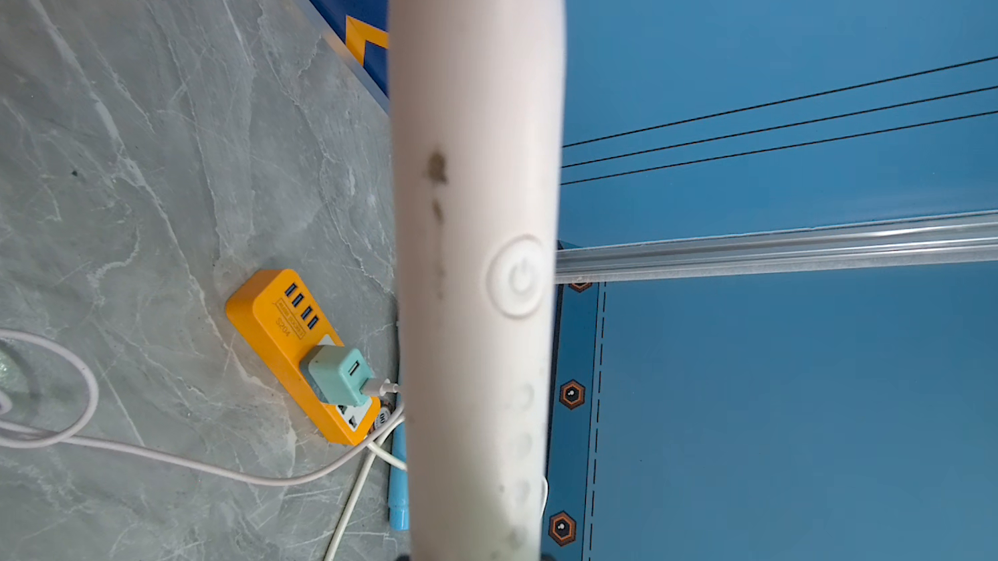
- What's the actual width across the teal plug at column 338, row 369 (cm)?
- about 4.7 cm
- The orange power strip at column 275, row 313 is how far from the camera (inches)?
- about 13.0 in
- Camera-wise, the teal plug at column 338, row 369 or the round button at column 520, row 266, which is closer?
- the round button
